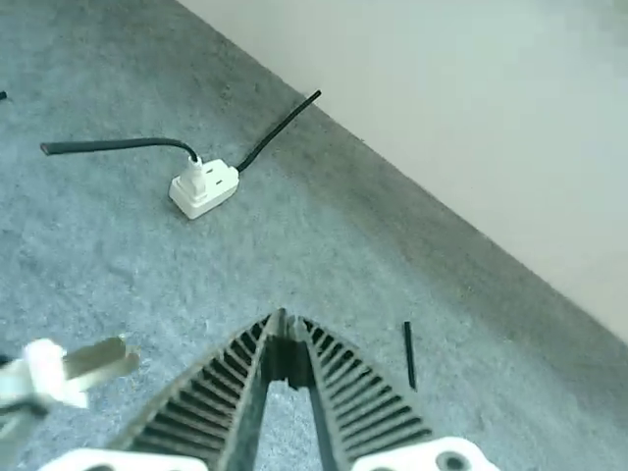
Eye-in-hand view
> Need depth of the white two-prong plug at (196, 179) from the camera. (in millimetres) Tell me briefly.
Maybe 323 millimeters.
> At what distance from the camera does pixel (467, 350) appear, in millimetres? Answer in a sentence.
It's about 404 millimeters away.
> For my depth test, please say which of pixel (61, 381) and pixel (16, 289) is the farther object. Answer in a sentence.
It would be pixel (16, 289).
